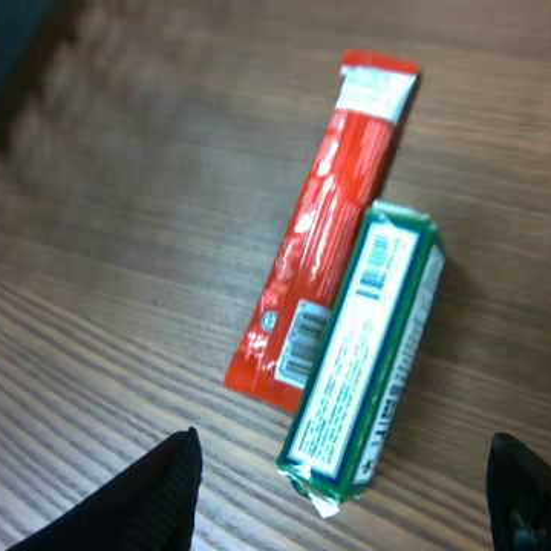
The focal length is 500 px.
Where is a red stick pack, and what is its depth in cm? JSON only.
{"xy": [277, 351], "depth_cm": 19.3}
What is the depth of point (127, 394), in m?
0.217
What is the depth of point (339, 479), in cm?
15.4
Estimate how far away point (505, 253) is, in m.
0.192
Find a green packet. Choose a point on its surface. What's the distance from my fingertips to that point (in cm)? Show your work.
Where the fingertips would meet: at (341, 456), depth ≈ 9.5 cm
Green packet: at (369, 339), depth ≈ 16.2 cm
Forward = object depth - fingertip depth = 16.2 - 9.5 = 6.7 cm
Right of the fingertips ≈ 0.9 cm
Down from the fingertips ≈ -1.4 cm
Distance = sqrt(forward^2 + right^2 + down^2) = sqrt(6.7^2 + 0.9^2 + (-1.4)^2) = 6.9 cm
